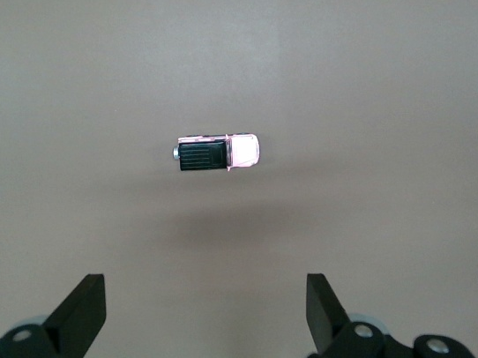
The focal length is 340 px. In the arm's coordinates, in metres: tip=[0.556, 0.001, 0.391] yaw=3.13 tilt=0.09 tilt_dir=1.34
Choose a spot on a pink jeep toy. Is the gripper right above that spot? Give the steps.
Pink jeep toy: pixel (216, 152)
Going straight down, the gripper lands at: (226, 150)
Gap right in the image ~ -0.014 m
Gap up in the image ~ -0.001 m
Image right, in the arm's axes = (cos(yaw), sin(yaw)) = (cos(3.13), sin(3.13)) = (-1.000, 0.012)
Image up, in the arm's axes = (-sin(yaw), cos(yaw)) = (-0.012, -1.000)
Move = gap right * image right + gap up * image up = -0.014 * (-1.000, 0.012) + (-0.001) * (-0.012, -1.000) = (0.014, 0.001) m
Goal = tip + move = (0.556, 0.001) + (0.014, 0.001) = (0.570, 0.002) m
Length of the move = sqrt(0.014**2 + 0.001**2) = 0.014 m
Lined up (within 0.02 m)? 0.014 < 0.02, so yes
